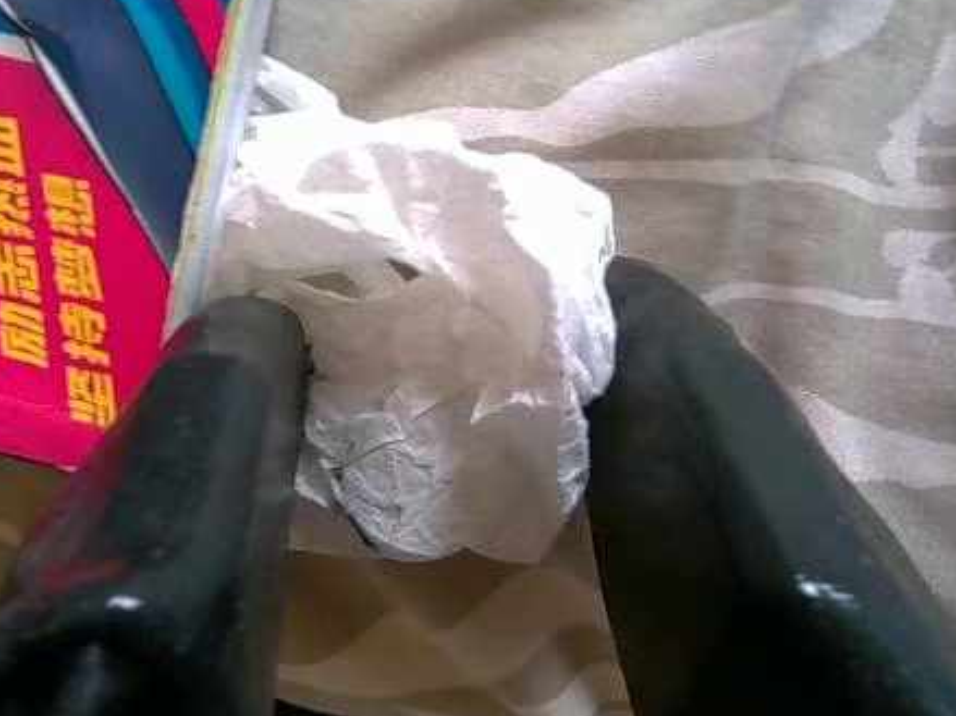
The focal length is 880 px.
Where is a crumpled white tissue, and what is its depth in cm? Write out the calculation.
Pixel: (432, 244)
Opposite edges: (354, 550), (455, 131)
Size in the image = √((455 − 354)² + (550 − 131)²) = 431 px
Real size ≈ 5.0 cm
Depth = focal length × real size ÷ size in the image = 880 × 5.0 ÷ 431 = 10.2 cm
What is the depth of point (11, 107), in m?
0.105
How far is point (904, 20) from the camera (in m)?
0.099
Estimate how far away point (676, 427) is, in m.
0.077
